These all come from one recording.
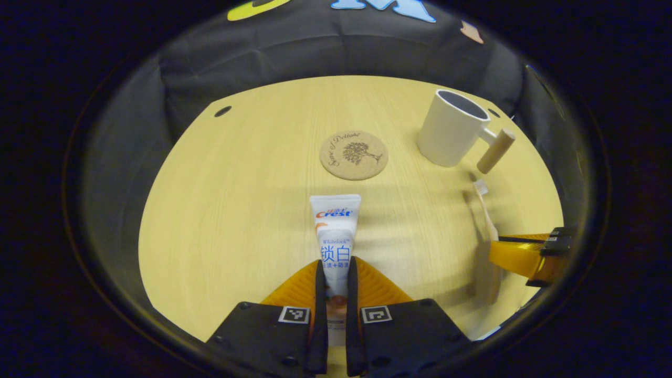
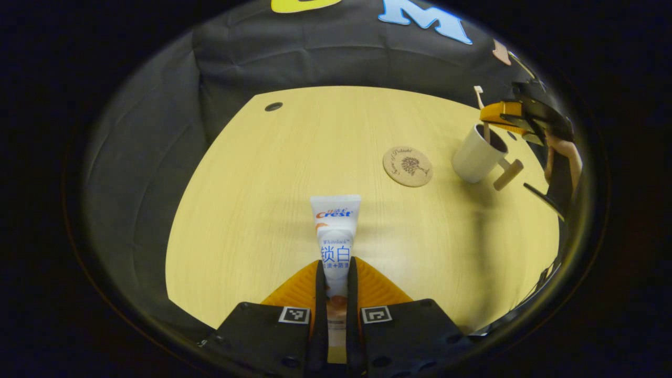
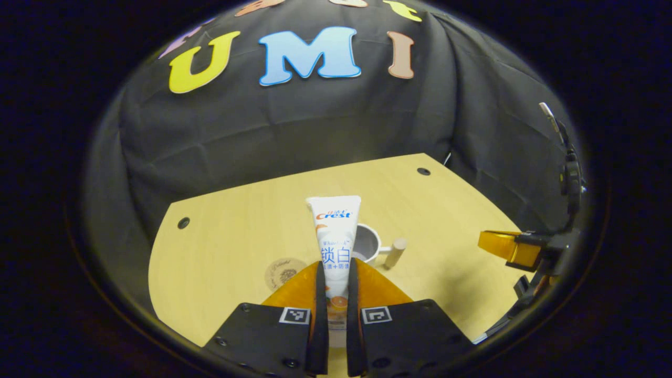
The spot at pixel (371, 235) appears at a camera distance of 26.3 centimetres.
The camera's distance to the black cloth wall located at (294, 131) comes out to 60.5 centimetres.
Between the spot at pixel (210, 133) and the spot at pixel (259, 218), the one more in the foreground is the spot at pixel (259, 218).
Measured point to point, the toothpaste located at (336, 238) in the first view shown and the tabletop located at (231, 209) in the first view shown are 15.9 centimetres apart.
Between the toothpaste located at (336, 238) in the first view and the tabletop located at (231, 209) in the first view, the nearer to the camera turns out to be the toothpaste.
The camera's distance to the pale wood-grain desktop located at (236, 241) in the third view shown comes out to 34.8 centimetres.
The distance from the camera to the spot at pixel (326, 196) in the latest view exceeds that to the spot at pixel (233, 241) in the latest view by 14.8 centimetres.
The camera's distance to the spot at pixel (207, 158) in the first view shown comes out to 25.7 centimetres.
